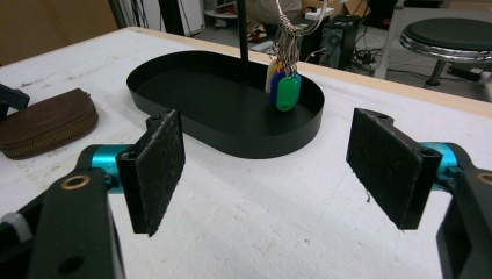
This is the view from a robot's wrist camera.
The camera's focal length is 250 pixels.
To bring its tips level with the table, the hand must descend 4 in.
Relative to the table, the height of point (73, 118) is 1 in.
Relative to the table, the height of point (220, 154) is 0 in.
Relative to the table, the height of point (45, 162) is 0 in.
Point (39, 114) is 1 in above the table.
